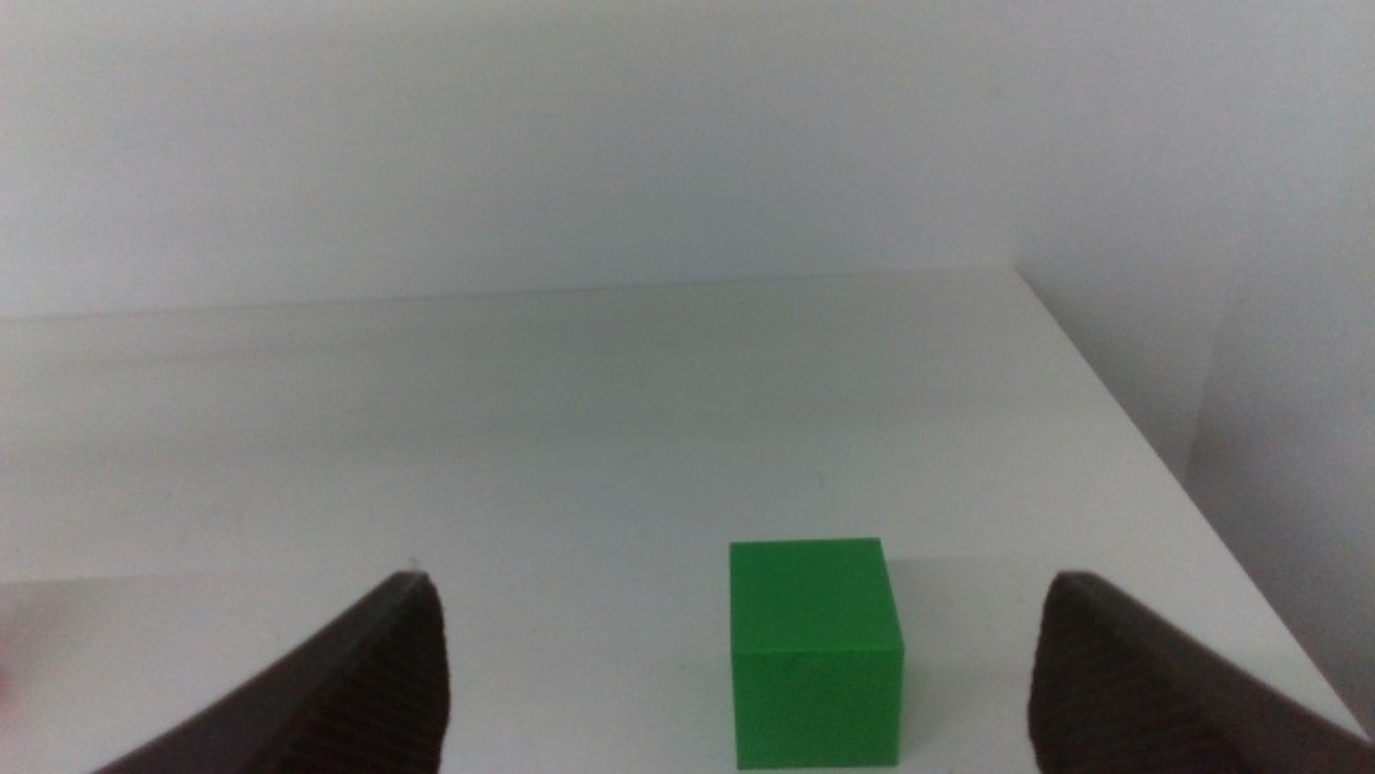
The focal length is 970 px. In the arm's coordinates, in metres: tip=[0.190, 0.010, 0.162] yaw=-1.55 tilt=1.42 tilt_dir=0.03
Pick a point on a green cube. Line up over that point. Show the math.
Green cube: at (817, 648)
Going straight down, the gripper lands: below the image
Gap right in the image ≈ 0.029 m
Gap up in the image ≈ 0.124 m
Image right, in the arm's axes = (cos(yaw), sin(yaw)) = (cos(-1.55), sin(-1.55)) = (0.021, -1.000)
Image up, in the arm's axes = (-sin(yaw), cos(yaw)) = (1.000, 0.021)
Move = gap right × image right + gap up × image up = 0.029 × (0.021, -1.000) + 0.124 × (1.000, 0.021) = (0.125, -0.026) m
Target = tip + move = (0.190, 0.010) + (0.125, -0.026) = (0.315, -0.016) m
Distance to move = √(0.125² + (-0.026)²) = 0.128 m
Lined up before the move (within 0.02 m)? 0.128 ≥ 0.02, so no
